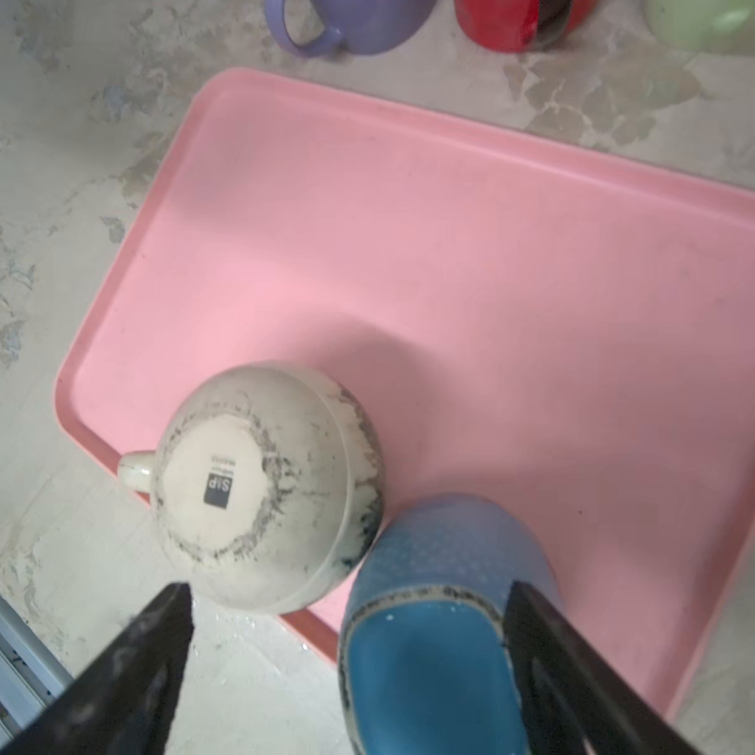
To shift a digital zoom from framing the red mug at pixel (504,24) to framing the lavender mug at pixel (370,27), which horizontal direction must the view pan in the image, left or right? left
If this image were rotated a full 360 degrees, on which side of the lavender mug at pixel (370,27) would the red mug at pixel (504,24) be, left or right? right
